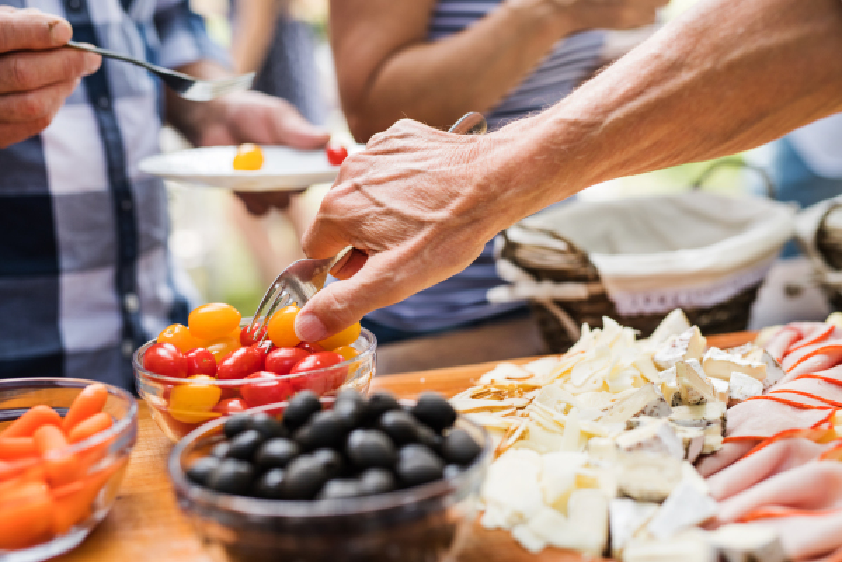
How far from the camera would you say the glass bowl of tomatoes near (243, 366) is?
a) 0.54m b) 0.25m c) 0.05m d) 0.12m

a) 0.54m

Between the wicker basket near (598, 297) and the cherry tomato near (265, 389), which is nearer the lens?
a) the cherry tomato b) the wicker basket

a) the cherry tomato

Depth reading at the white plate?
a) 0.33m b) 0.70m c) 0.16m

b) 0.70m

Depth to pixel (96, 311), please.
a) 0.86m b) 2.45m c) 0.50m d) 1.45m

a) 0.86m

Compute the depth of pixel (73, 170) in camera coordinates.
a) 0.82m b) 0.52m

a) 0.82m

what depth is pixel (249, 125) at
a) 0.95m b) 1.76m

a) 0.95m

